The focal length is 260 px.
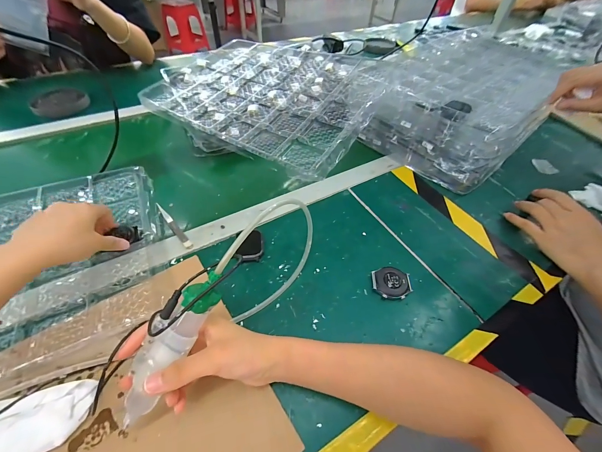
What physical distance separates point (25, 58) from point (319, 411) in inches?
44.43

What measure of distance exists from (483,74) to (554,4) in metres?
1.485

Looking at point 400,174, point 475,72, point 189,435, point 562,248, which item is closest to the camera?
point 189,435

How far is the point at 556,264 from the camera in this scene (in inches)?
14.90

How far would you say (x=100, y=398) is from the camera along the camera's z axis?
0.254m

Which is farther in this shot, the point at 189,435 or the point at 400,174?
the point at 400,174

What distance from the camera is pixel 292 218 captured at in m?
0.426

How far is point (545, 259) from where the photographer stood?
38.6 cm

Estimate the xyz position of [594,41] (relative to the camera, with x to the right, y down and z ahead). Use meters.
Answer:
(1.236, -0.774, 1.080)

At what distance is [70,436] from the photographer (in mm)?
236

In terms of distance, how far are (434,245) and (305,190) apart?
0.749 ft

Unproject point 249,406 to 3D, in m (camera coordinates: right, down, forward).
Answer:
(-0.051, 0.180, 0.256)

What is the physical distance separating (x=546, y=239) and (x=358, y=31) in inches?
44.07

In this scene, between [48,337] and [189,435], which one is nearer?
[189,435]

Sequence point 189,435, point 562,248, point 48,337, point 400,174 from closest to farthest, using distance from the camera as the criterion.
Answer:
point 189,435 → point 48,337 → point 562,248 → point 400,174

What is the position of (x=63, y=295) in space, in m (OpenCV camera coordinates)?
(-0.297, 0.087, 0.321)

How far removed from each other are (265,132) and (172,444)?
42.4cm

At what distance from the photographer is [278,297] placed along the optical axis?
33.7cm

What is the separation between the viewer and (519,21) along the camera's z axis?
5.109ft

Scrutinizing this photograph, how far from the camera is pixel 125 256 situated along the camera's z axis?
0.359 m

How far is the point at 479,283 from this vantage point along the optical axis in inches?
13.97

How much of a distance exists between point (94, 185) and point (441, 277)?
1.892 feet

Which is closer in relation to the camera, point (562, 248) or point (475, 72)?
point (562, 248)
